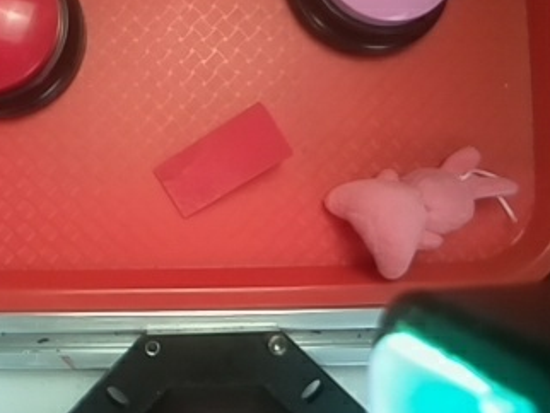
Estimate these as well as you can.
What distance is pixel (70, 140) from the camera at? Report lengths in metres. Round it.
Approximately 0.27 metres.
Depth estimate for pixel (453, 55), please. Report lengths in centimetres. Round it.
Approximately 31 centimetres.
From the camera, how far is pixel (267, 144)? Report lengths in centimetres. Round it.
Its depth is about 27 centimetres.
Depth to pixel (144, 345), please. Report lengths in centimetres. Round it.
26 centimetres.
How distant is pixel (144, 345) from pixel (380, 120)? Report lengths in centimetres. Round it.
I get 16 centimetres.
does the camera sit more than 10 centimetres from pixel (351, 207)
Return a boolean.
True
